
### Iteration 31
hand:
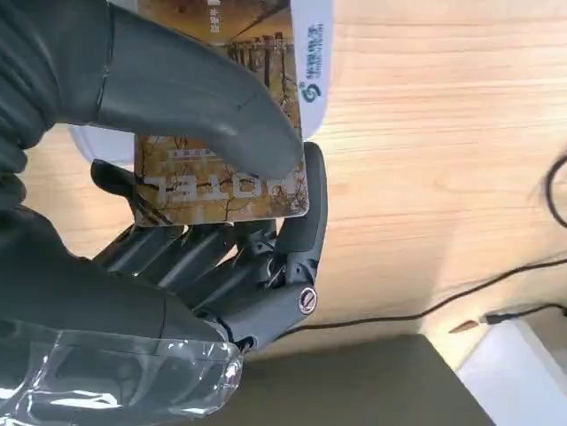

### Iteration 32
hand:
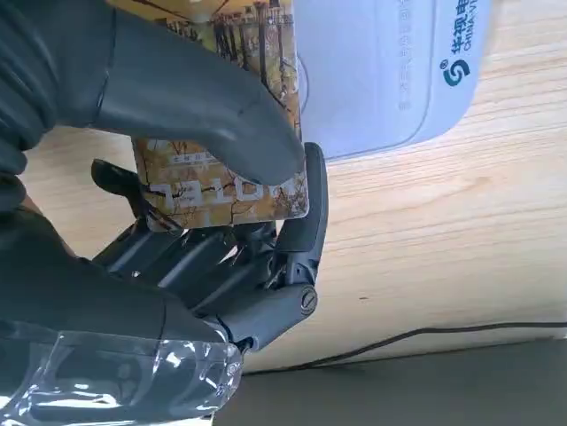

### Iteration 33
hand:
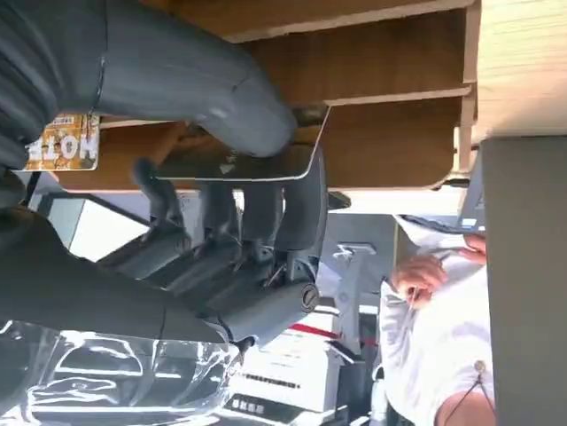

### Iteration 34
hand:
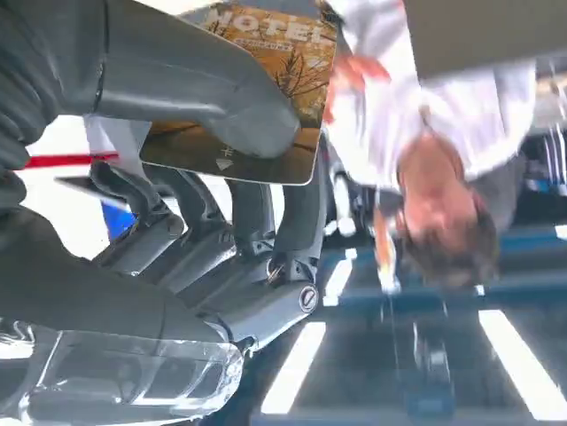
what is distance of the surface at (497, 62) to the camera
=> 22.9 centimetres
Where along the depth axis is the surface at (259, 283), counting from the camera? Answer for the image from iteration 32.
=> 13.0 centimetres
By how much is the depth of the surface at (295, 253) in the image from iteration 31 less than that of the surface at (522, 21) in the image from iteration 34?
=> 9.8 centimetres
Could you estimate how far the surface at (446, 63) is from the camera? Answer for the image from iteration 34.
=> 23.8 centimetres
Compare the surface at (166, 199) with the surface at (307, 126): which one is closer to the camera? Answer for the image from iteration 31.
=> the surface at (166, 199)
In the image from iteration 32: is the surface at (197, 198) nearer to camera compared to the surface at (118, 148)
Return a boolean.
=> true
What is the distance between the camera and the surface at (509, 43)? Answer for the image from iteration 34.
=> 23.0 centimetres
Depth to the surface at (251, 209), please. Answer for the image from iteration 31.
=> 12.5 centimetres
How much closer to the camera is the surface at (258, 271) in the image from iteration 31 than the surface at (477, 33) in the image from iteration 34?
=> 10.5 centimetres
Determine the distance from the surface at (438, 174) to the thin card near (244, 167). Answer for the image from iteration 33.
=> 7.4 centimetres
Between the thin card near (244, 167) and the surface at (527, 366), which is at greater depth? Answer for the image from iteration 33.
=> the surface at (527, 366)
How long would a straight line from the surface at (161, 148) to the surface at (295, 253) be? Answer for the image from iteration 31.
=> 5.6 centimetres
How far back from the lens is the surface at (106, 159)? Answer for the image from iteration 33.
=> 19.1 centimetres
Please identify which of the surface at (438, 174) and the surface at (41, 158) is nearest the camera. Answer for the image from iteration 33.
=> the surface at (438, 174)
